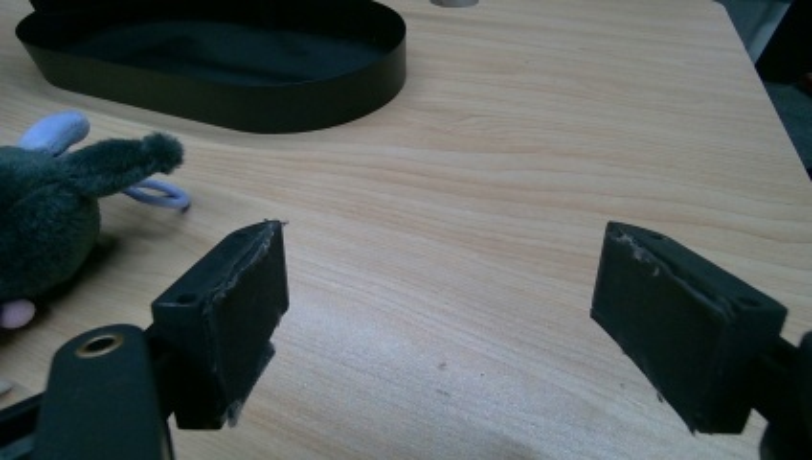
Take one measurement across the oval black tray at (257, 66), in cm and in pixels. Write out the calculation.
Physical size: about 24.8 cm
Edges: (39, 66), (405, 66)
Apparent size = 405 - 39 = 366 px
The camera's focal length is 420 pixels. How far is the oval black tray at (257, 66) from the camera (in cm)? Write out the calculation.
Depth = focal length * physical size / apparent size = 420 * 24.8 / 366 = 28.5 cm
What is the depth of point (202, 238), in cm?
18.2
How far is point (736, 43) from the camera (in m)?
0.329
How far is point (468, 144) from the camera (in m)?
0.231
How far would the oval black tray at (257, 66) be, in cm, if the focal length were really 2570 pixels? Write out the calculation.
Depth = focal length * physical size / apparent size = 2570 * 24.8 / 366 = 174.1 cm
